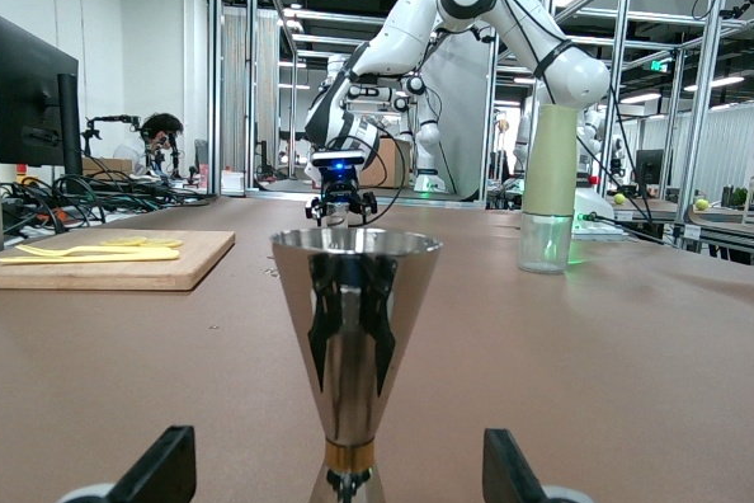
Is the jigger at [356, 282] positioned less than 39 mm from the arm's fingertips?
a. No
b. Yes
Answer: a
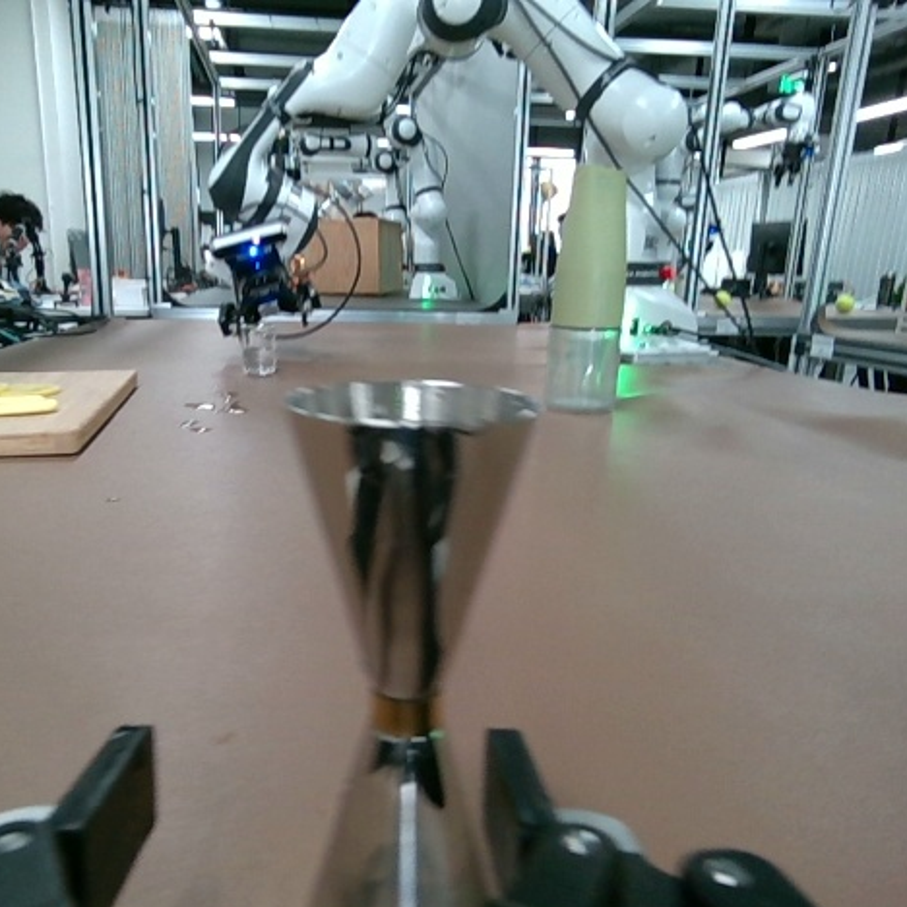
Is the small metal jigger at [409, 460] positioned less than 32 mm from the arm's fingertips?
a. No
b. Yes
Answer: a
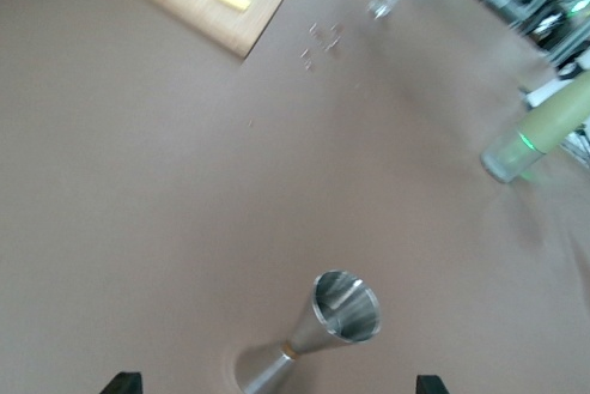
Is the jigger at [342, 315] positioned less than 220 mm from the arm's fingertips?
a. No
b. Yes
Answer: b
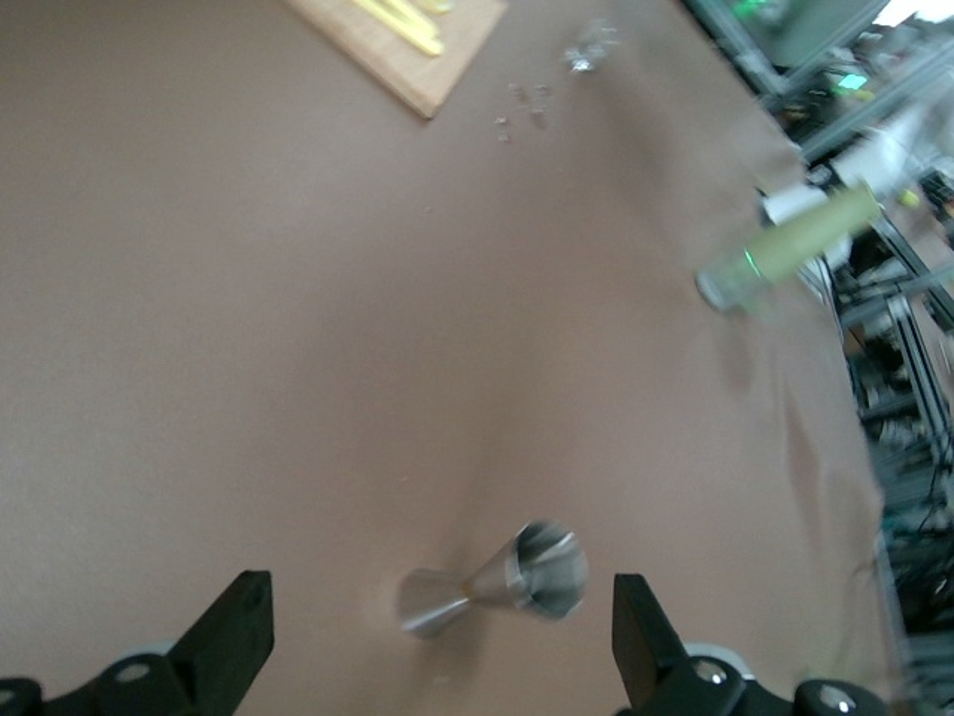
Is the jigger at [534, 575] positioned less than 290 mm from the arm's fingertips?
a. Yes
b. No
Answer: a
